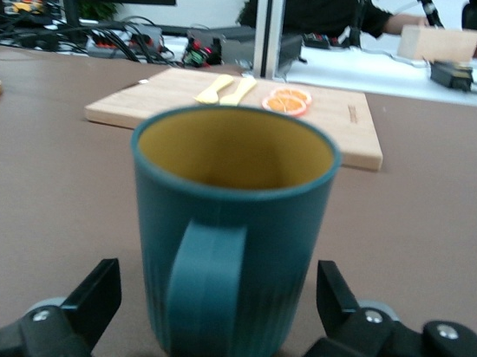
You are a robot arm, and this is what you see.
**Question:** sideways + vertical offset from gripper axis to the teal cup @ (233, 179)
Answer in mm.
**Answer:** right 7 mm, then up 46 mm

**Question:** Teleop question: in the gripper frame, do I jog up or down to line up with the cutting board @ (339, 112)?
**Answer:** up

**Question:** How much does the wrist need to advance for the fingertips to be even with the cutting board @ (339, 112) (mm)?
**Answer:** about 277 mm

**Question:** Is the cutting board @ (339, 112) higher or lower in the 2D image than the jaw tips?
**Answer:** higher

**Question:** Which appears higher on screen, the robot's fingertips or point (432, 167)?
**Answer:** point (432, 167)

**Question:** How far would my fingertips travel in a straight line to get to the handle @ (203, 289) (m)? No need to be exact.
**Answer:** about 0.08 m

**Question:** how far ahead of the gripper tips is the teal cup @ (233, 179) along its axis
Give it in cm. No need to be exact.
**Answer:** about 2 cm

